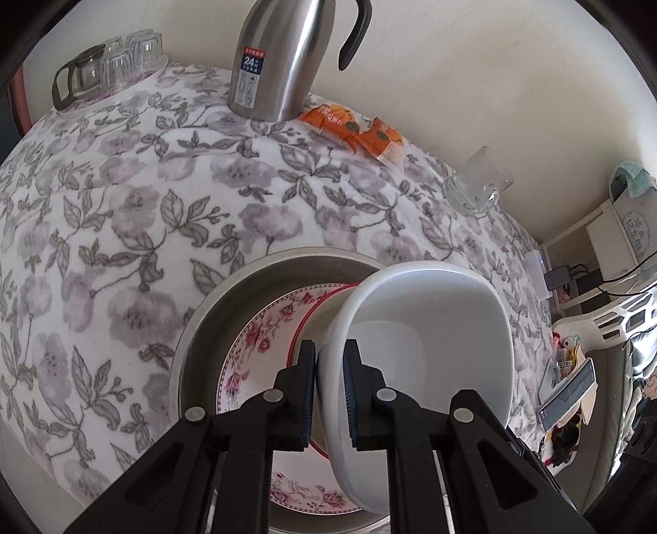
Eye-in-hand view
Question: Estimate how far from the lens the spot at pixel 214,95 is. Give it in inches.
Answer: 12.0 inches

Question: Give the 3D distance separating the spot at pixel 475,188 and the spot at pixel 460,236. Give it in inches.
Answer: 3.4 inches

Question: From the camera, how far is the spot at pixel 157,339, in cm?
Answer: 17.8 centimeters

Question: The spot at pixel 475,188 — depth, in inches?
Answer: 13.3 inches

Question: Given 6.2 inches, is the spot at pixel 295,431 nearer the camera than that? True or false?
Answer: True

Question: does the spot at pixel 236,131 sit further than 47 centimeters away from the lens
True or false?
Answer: False

